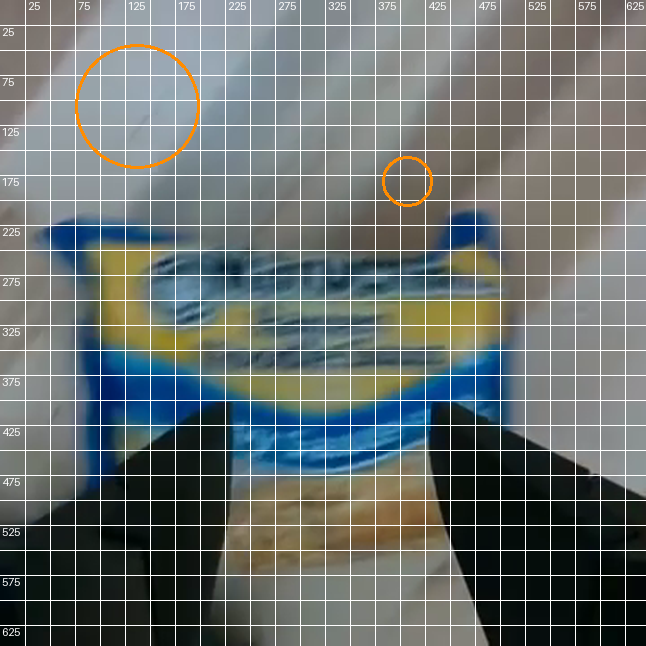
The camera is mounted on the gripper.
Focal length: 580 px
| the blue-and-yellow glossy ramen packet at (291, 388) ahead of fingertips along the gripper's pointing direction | 2.0 inches. |
